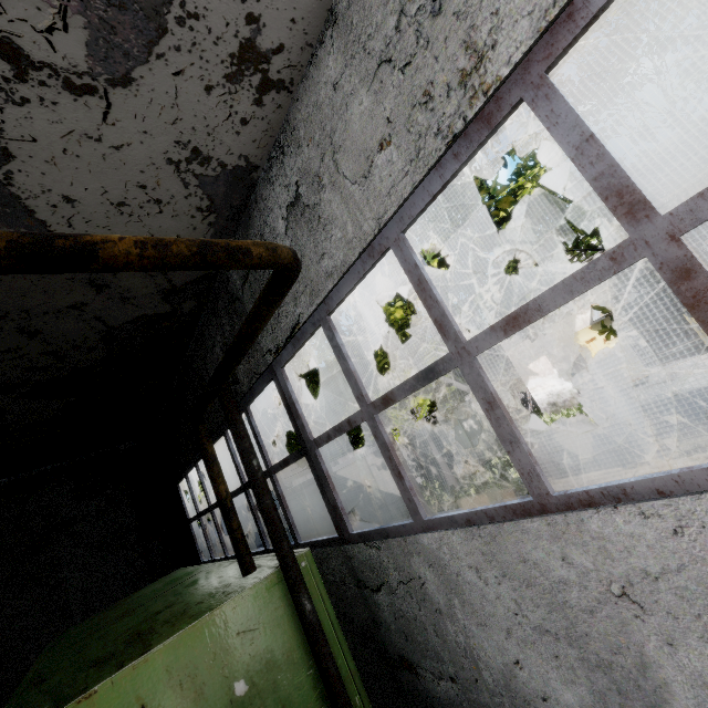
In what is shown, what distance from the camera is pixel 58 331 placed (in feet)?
16.9

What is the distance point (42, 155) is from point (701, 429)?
14938mm

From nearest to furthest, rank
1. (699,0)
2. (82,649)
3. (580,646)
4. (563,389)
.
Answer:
(580,646), (82,649), (699,0), (563,389)

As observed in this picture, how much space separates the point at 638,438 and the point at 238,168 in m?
14.3

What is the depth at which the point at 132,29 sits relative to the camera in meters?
2.58

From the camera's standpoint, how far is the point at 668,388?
54.3 ft

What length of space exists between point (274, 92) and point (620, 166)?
10.2 ft

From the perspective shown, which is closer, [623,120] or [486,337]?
[486,337]

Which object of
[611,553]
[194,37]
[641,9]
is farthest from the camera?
[641,9]

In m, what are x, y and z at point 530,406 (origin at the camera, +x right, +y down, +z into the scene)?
(12.61, 3.76, 25.30)

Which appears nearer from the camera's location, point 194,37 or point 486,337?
point 486,337

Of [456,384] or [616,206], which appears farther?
[456,384]

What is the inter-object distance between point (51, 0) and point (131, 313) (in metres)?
3.94

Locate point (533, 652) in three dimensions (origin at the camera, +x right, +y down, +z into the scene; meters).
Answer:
(1.34, 2.23, 2.65)

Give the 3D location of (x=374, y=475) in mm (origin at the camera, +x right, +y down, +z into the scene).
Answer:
(906, 5360, 15664)

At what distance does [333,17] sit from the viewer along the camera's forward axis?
9.83ft

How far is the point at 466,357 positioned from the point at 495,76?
1794 millimetres

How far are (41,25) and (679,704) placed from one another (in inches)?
227

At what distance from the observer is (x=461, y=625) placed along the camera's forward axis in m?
3.13

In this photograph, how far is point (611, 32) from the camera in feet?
15.3

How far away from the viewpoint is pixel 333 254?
352cm

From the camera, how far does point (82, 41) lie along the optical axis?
252 centimetres

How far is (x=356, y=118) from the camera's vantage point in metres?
3.00
